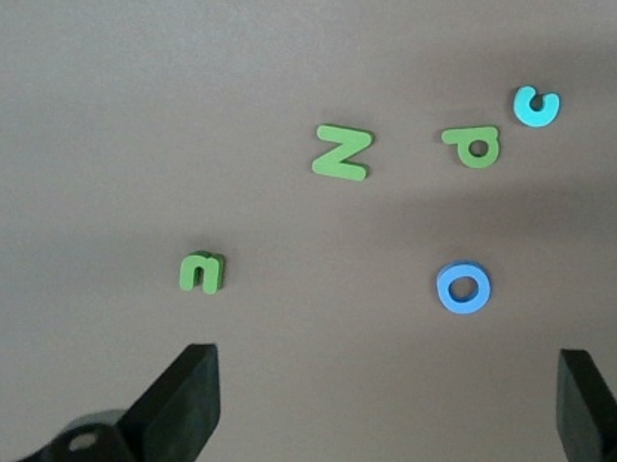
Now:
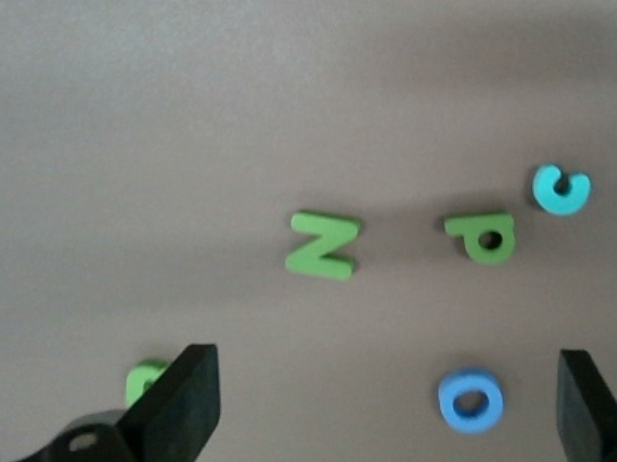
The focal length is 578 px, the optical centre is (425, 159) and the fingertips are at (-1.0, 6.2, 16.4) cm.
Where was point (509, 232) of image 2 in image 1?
[494, 141]
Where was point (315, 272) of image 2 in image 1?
[336, 174]
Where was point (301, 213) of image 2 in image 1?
[325, 125]
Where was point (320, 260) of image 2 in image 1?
[340, 164]
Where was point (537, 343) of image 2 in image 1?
[517, 237]
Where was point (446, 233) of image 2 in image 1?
[443, 142]
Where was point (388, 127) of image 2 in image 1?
[397, 54]
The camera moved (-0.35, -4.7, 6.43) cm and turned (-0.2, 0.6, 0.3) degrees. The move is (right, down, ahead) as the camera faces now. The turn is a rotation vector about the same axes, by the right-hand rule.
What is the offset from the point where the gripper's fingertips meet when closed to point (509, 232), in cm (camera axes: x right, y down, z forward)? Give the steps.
Same point in image 1: (494, 141)
Lens distortion: small
With the camera's turn undone = (494, 141) rotated by (0.2, -0.6, -0.3) degrees = (488, 139)
Disparity in y = 139 − 232 = -93 px
Pixels from centre = 139 − 159 = -20 px
Depth = (focal length × move down − pixels from centre × move ahead) / disparity = (578 × (-4.7) − (-20) × 6.43) / (-93) = (-2716.6 − (-128.6)) / (-93) = -2588 / (-93) = 27.8 cm
Right of the camera = (x − centre x) × depth / focal length = (509 − 425) × 27.8 / 578 = 4.0 cm
Down from the camera = (y − centre y) × depth / focal length = (232 − 159) × 27.8 / 578 = 3.5 cm
Offset = (right, down, depth) − fingertips = (4.0, 3.5, 27.8) − (-1.0, 6.2, 16.4) = (5.0, -2.7, 11.4) cm
Between the fingers? no
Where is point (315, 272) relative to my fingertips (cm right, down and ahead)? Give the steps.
Same point in image 1: (336, 174)
Lens distortion: small
With the camera's turn undone = (336, 174) rotated by (0.2, -0.6, -0.3) degrees = (330, 172)
Disparity in y = 172 − 272 = -100 px
Pixels from centre = 172 − 159 = 13 px
Depth = (focal length × move down − pixels from centre × move ahead) / disparity = (578 × (-4.7) − 13 × 6.43) / (-100) = (-2716.6 − 83.59) / (-100) = -2800.19 / (-100) = 28.0 cm
Right of the camera = (x − centre x) × depth / focal length = (315 − 425) × 28.0 / 578 = -5.3 cm
Down from the camera = (y − centre y) × depth / focal length = (272 − 159) × 28.0 / 578 = 5.5 cm
Offset = (right, down, depth) − fingertips = (-5.3, 5.5, 28.0) − (-1.0, 6.2, 16.4) = (-4.3, -0.7, 11.6) cm
Between the fingers? no
